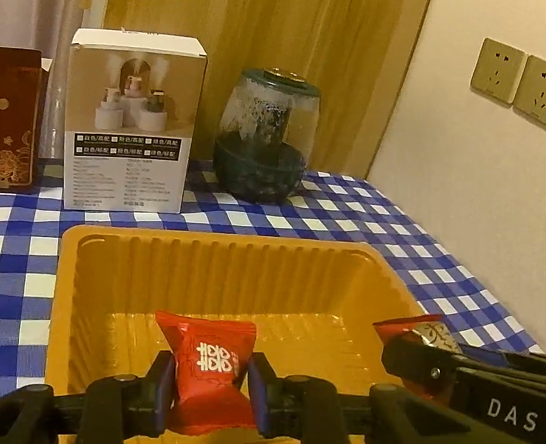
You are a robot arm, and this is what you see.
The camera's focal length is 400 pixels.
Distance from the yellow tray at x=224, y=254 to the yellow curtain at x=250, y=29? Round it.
35 cm.
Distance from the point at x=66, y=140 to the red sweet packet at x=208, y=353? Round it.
31 cm.
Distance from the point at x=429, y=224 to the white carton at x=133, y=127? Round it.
48 cm.
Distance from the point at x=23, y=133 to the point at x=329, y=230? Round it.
39 cm.
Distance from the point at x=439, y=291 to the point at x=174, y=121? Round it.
37 cm.
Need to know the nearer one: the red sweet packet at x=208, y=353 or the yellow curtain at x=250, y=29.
The red sweet packet.
